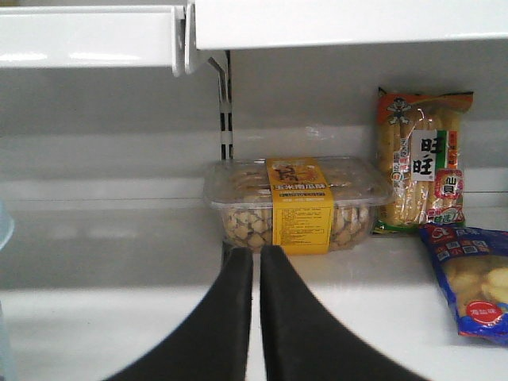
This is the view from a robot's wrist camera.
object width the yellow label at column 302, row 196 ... 7.1 cm
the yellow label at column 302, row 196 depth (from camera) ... 47.0 cm
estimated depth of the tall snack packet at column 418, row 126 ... 54.5 cm
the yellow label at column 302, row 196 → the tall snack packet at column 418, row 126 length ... 20.6 cm
